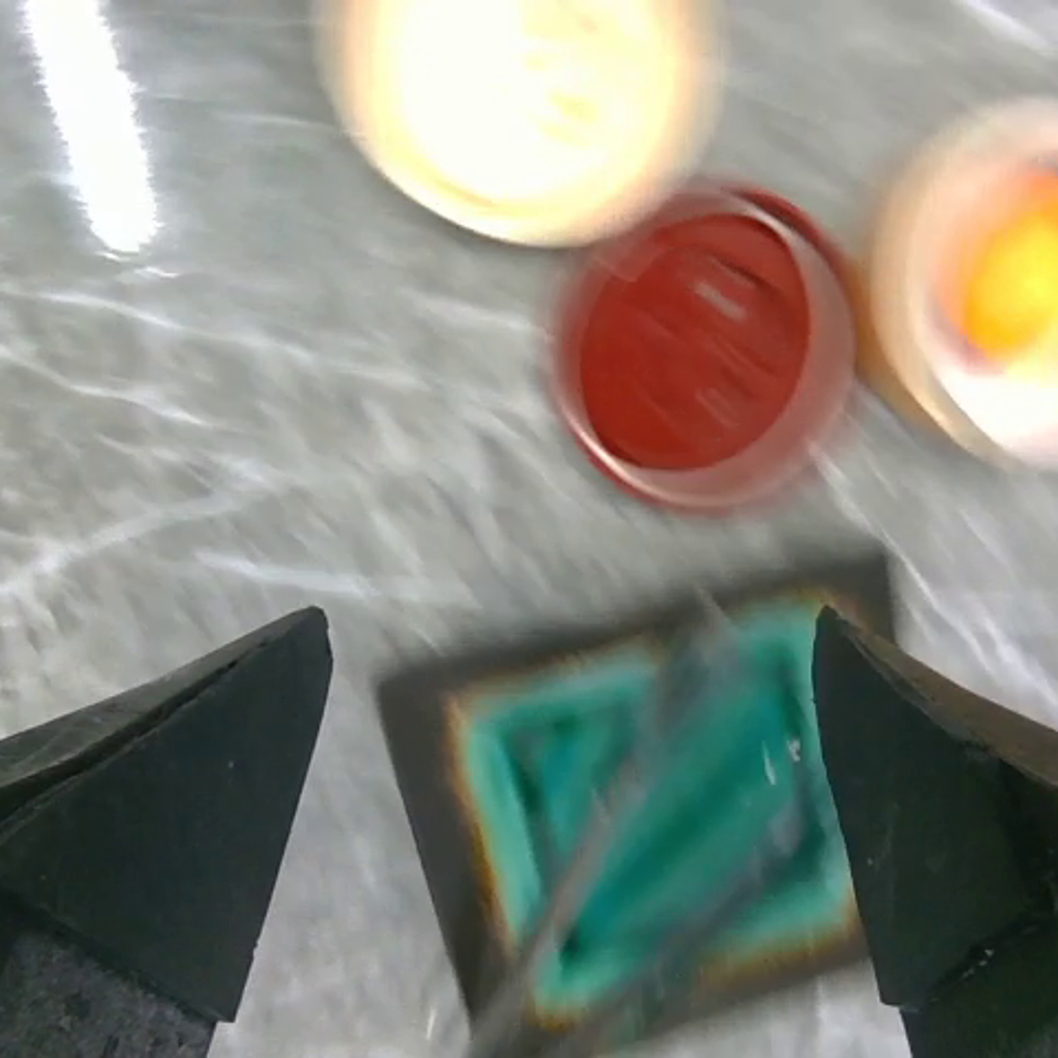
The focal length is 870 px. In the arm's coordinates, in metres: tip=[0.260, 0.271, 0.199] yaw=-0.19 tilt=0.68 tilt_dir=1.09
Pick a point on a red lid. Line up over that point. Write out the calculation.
Red lid: pixel (704, 375)
Where the gripper would land: (475, 463)
Error right in the picture ≈ 0.086 m
Error up in the picture ≈ 0.032 m
Picture right, in the arm's axes = (cos(yaw), sin(yaw)) = (cos(-0.19), sin(-0.19)) = (0.982, -0.189)
Picture up, in the arm's axes = (-sin(yaw), cos(yaw)) = (0.189, 0.982)
Move = error right × picture right + error up × picture up = 0.086 × (0.982, -0.189) + 0.032 × (0.189, 0.982) = (0.090, 0.015) m
Goal = tip + move = (0.260, 0.271) + (0.090, 0.015) = (0.350, 0.286) m
Distance to move = √(0.090² + 0.015²) = 0.091 m
Lined up before the move (within 0.02 m)? 0.091 ≥ 0.02, so no
